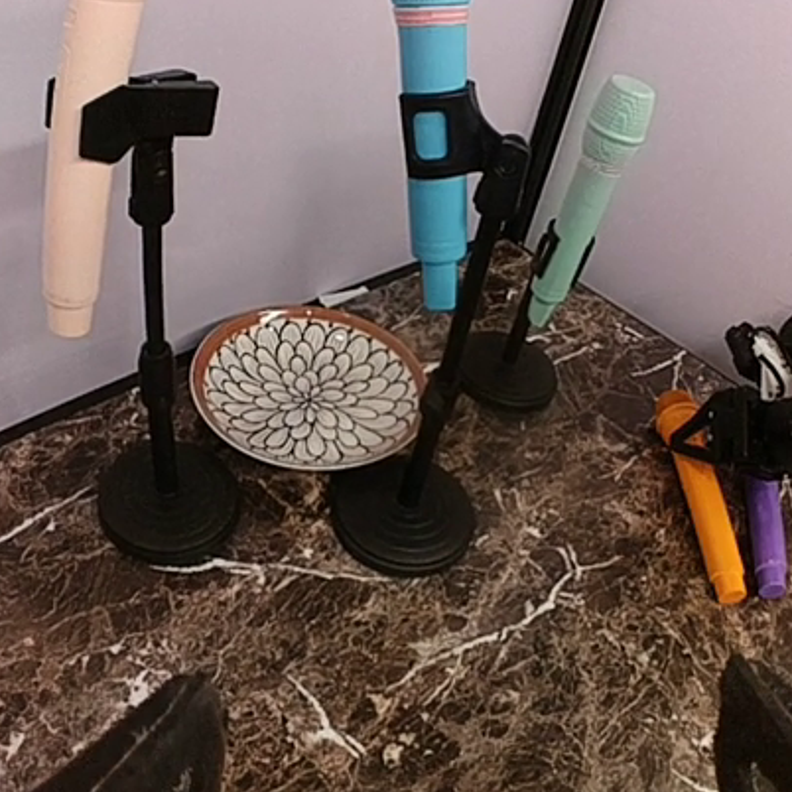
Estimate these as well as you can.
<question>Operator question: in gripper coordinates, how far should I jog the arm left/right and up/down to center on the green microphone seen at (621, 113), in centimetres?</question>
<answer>11.3 cm right, then 6.1 cm up</answer>
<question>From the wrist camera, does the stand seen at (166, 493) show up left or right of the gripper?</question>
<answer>Left</answer>
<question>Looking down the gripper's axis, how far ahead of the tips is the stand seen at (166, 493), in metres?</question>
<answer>0.307 m</answer>
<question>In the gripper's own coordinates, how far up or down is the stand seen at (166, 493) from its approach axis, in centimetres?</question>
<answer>18.8 cm down</answer>
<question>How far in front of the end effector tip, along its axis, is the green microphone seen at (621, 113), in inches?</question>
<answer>16.3 in</answer>
